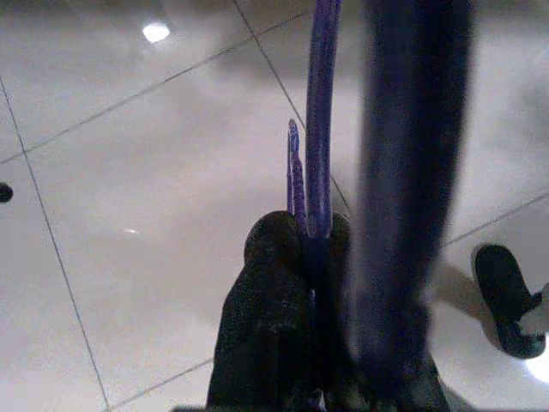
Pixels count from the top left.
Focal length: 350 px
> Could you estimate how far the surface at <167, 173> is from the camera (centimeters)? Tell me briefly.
72.3 cm.
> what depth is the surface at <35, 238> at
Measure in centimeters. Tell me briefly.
Estimated at 73.5 cm.
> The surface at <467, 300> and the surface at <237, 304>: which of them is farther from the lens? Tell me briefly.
the surface at <467, 300>
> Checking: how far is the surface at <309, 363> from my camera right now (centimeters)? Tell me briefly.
Close to 6.2 cm.
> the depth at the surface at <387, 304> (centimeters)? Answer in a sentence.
It's 7.7 cm away.
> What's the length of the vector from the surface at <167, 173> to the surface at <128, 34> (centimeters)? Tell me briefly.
Roughly 37.3 cm in a straight line.
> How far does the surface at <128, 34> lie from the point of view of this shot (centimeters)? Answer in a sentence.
That's 82.0 cm.
